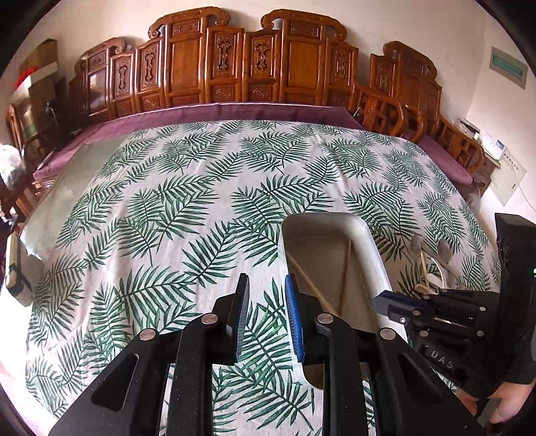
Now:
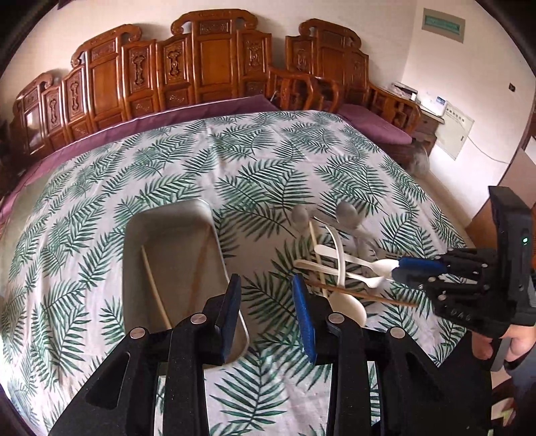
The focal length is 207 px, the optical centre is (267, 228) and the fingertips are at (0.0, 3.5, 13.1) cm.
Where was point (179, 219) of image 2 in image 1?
[327, 229]
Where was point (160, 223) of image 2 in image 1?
[307, 229]
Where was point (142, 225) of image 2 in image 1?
[294, 228]
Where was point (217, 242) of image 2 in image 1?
[366, 258]
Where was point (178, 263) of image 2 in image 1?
[322, 272]
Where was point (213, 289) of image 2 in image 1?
[356, 302]
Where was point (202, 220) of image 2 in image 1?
[345, 234]
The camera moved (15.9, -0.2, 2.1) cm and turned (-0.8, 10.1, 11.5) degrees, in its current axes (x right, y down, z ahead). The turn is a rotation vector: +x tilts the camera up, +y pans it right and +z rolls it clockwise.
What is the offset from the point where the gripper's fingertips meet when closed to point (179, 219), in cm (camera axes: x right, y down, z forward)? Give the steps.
Match in image 1: (327, 229)
Lens distortion: too large to triangulate
Depth ≈ 27.6 cm
Right of the camera ≈ -12.6 cm
Down from the camera ≈ -1.2 cm
From the fingertips = (right, down, depth) - fingertips = (-12.6, -1.2, 27.6) - (0.0, 3.5, 13.1) = (-12.6, -4.7, 14.5) cm
If I closed now, would that point be between the fingertips? no
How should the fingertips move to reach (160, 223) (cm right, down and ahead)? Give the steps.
Match in image 1: (307, 229)
Lens distortion: too large to triangulate
Depth ≈ 26.6 cm
Right of the camera ≈ -15.3 cm
Down from the camera ≈ -0.7 cm
From the fingertips = (right, down, depth) - fingertips = (-15.3, -0.7, 26.6) - (0.0, 3.5, 13.1) = (-15.3, -4.2, 13.5) cm
If I closed now, would that point be between the fingertips? no
